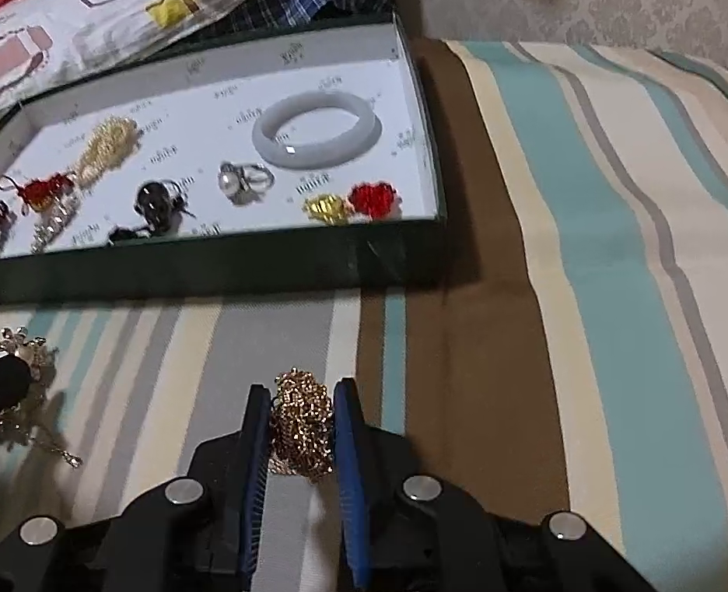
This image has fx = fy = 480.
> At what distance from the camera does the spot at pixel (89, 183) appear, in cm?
26.0
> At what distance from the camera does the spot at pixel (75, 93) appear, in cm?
31.5
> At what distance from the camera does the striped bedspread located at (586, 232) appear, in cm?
19.1
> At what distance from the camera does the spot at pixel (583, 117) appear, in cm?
24.8
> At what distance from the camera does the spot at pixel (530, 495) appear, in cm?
12.7
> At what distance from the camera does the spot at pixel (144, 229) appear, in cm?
22.2
